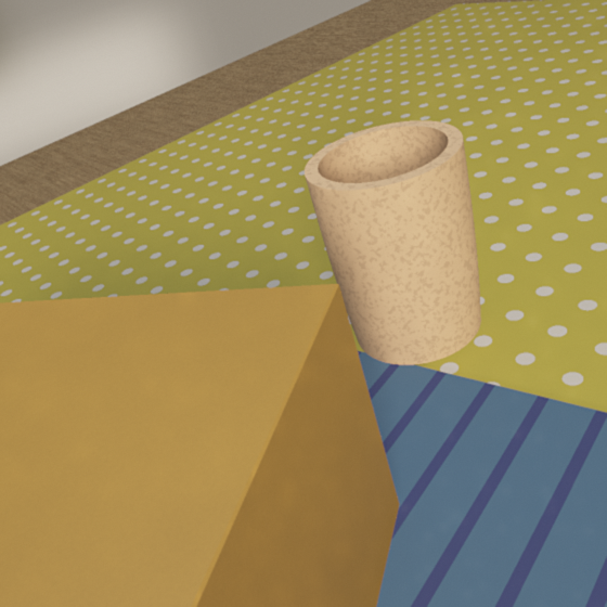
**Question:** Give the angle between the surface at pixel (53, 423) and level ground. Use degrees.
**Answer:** 0°

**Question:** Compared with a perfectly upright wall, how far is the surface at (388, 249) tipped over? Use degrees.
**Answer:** 1°

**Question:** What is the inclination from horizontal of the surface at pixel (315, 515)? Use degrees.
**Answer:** 90°

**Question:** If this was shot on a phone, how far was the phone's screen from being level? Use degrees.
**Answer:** 58°

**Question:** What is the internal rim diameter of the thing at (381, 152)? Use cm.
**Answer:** 4.4 centimetres

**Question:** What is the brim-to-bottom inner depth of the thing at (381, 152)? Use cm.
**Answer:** 7.0 centimetres

